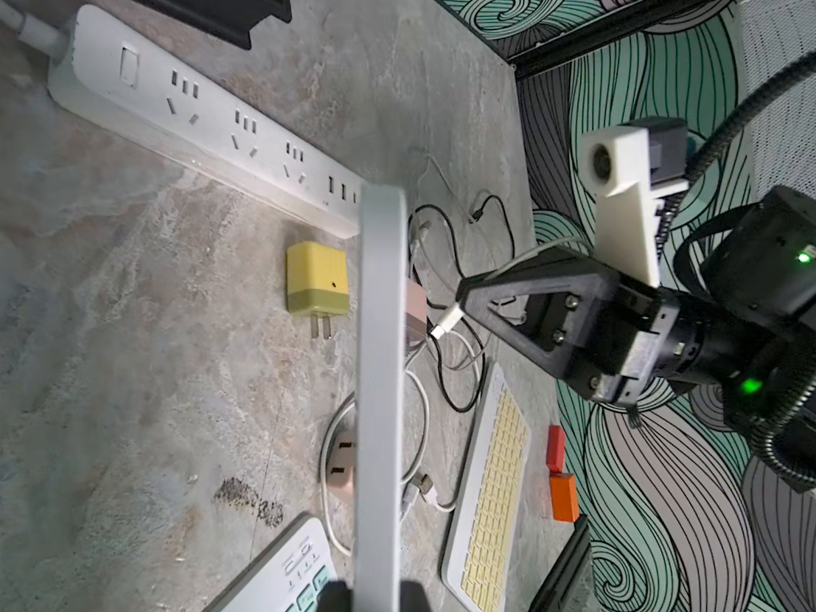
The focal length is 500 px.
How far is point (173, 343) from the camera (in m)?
0.279
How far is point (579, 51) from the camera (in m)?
0.784
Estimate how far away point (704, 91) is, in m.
0.714
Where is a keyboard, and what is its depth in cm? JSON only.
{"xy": [490, 490], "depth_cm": 55.6}
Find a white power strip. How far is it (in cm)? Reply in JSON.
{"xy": [117, 79], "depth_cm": 24.1}
